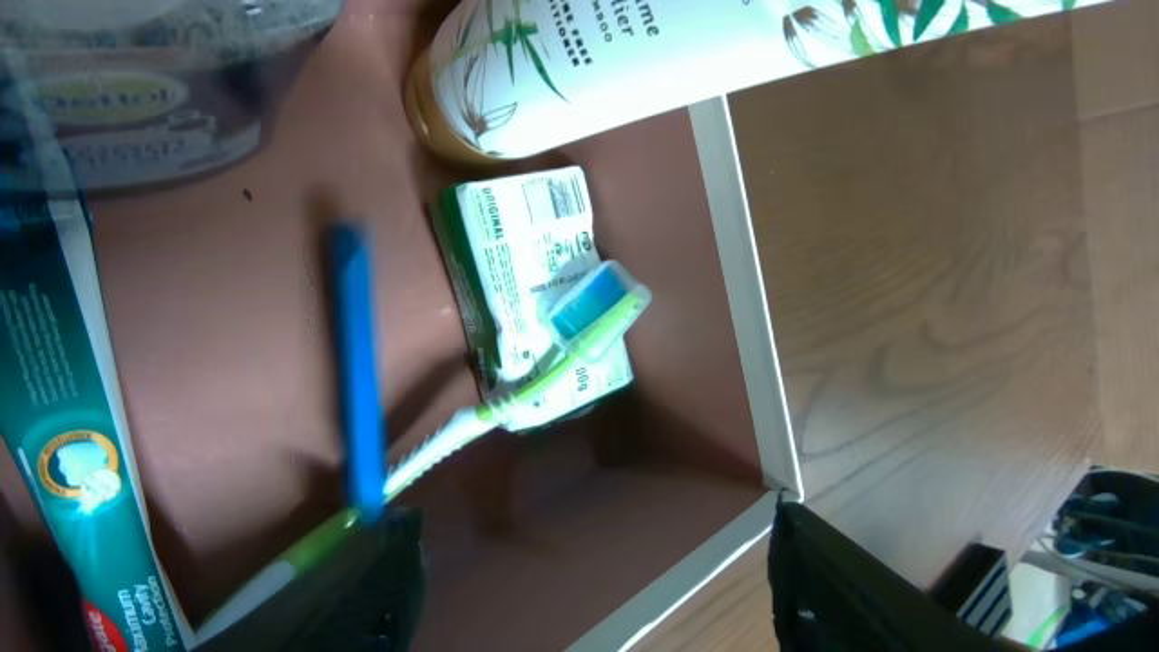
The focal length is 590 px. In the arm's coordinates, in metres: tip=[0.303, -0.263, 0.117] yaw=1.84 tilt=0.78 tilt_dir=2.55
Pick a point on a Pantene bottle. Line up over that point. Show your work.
Pantene bottle: pixel (540, 71)
Where the gripper would land: (357, 434)
Offset right in the image ≈ 0.019 m
Offset up in the image ≈ 0.098 m
Image right, in the arm's axes = (cos(yaw), sin(yaw)) = (cos(1.84), sin(1.84)) = (-0.266, 0.964)
Image up, in the arm's axes = (-sin(yaw), cos(yaw)) = (-0.964, -0.266)
Move = offset right · image right + offset up · image up = 0.019 · (-0.266, 0.964) + 0.098 · (-0.964, -0.266) = (-0.100, -0.008) m
New position = tip + move = (0.303, -0.263) + (-0.100, -0.008) = (0.203, -0.271) m
Distance to move = √((-0.100)² + (-0.008)²) = 0.100 m
Lined up already (within 0.02 m)? 0.100 ≥ 0.02, so no
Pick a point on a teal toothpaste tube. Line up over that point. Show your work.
Teal toothpaste tube: pixel (62, 408)
Where the gripper would land: (357, 434)
Offset right in the image ≈ -0.073 m
Offset up in the image ≈ 0.015 m
Image right, in the arm's axes = (cos(yaw), sin(yaw)) = (cos(1.84), sin(1.84)) = (-0.266, 0.964)
Image up, in the arm's axes = (-sin(yaw), cos(yaw)) = (-0.964, -0.266)
Move = offset right · image right + offset up · image up = -0.073 · (-0.266, 0.964) + 0.015 · (-0.964, -0.266) = (0.005, -0.074) m
New position = tip + move = (0.303, -0.263) + (0.005, -0.074) = (0.308, -0.337) m
Distance to move = √(0.005² + (-0.074)²) = 0.074 m
Lined up already (within 0.02 m)? 0.074 ≥ 0.02, so no
